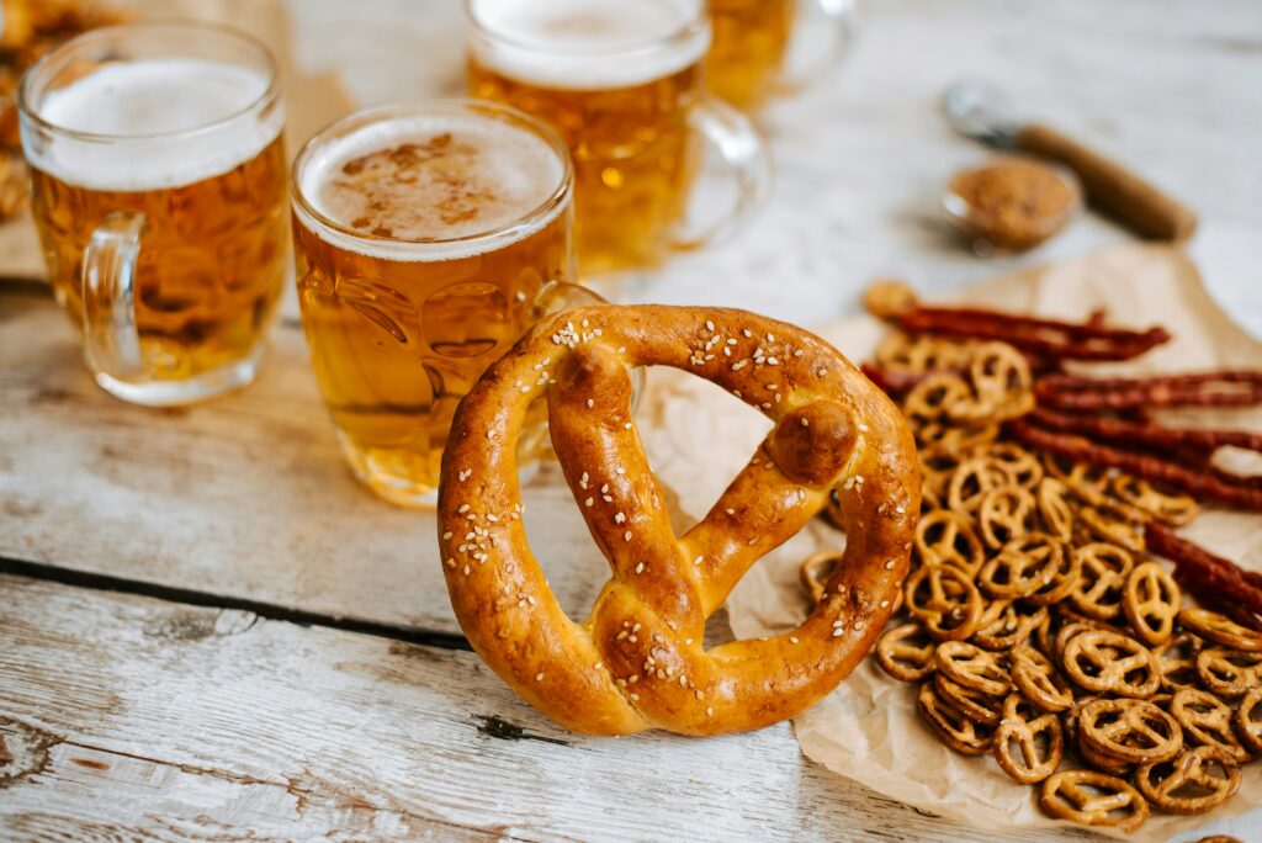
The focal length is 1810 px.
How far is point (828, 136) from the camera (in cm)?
90.4
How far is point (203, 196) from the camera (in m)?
0.651
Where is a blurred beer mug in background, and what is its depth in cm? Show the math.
Location: (425, 271)
Endpoints: (380, 491), (464, 101)
Size in the image = √((464 - 380)² + (491 - 101)²) = 399 px
Real size ≈ 13.8 cm
Depth = focal length · real size / size in the image = 1810 · 13.8 / 399 = 62.6 cm
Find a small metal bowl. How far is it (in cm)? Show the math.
Location: (1009, 210)
Endpoints: (947, 218), (1082, 199)
Size in the image = √((1082 - 947)² + (218 - 199)²) = 136 px
Real size ≈ 6.1 cm
Depth = focal length · real size / size in the image = 1810 · 6.1 / 136 = 81.2 cm
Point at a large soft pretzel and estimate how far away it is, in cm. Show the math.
Location: (639, 536)
Endpoints: (445, 563), (918, 480)
Size in the image = √((918 - 445)² + (563 - 480)²) = 480 px
Real size ≈ 15.2 cm
Depth = focal length · real size / size in the image = 1810 · 15.2 / 480 = 57.3 cm
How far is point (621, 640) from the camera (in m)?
0.559
